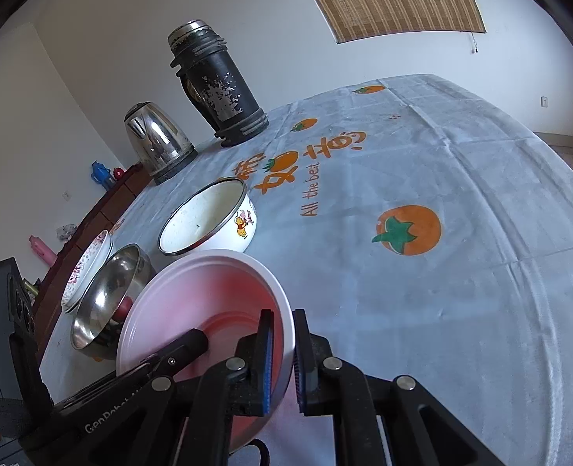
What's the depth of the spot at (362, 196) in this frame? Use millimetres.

around 214 mm

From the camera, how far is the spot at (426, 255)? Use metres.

around 0.145 m

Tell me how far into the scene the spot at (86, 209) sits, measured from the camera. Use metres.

around 1.867 m

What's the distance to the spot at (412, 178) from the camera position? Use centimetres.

around 20.5 cm

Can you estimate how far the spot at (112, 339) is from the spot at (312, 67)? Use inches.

around 69.8 in

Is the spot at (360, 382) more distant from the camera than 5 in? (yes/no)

no

